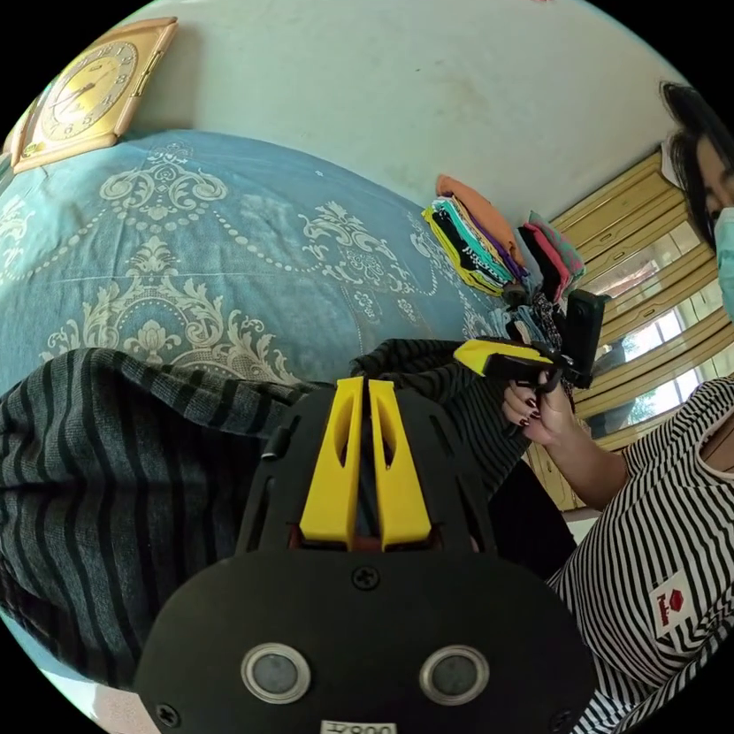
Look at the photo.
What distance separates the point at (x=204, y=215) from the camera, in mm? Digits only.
386

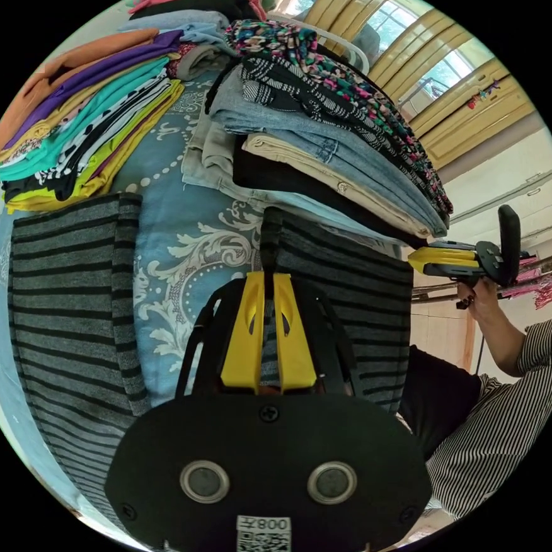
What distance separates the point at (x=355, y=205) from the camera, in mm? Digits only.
263

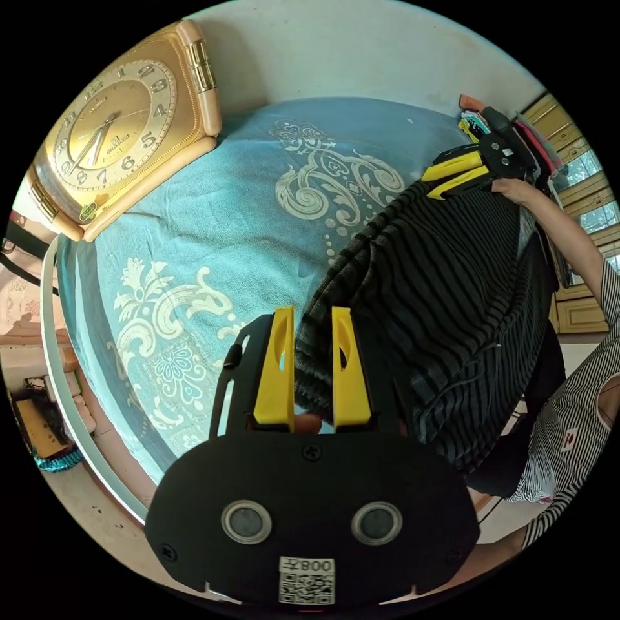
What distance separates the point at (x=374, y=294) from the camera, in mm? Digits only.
292

